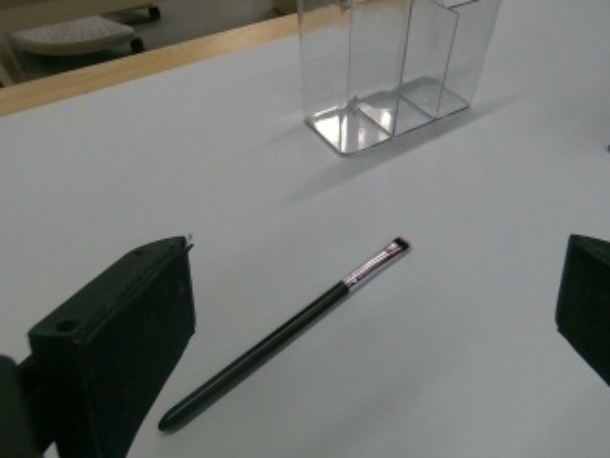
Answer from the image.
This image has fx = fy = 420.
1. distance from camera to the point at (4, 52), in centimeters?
140.1 cm
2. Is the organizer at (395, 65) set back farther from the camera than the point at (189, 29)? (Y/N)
N
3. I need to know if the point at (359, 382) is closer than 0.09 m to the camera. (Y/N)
N
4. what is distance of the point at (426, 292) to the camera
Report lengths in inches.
8.3 in
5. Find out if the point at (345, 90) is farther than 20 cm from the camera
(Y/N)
Y
